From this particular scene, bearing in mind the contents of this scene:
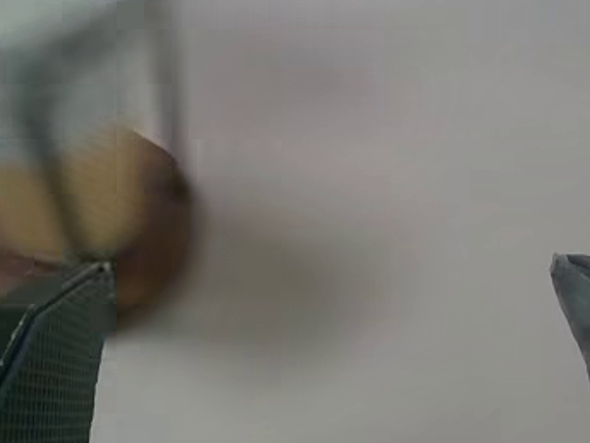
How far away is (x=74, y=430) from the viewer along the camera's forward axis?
0.082 m

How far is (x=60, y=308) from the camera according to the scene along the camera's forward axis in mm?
79

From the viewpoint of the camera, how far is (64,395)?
0.079 metres

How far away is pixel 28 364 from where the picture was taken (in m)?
0.069

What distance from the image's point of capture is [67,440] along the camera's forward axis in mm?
80

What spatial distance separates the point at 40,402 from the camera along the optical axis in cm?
7.2
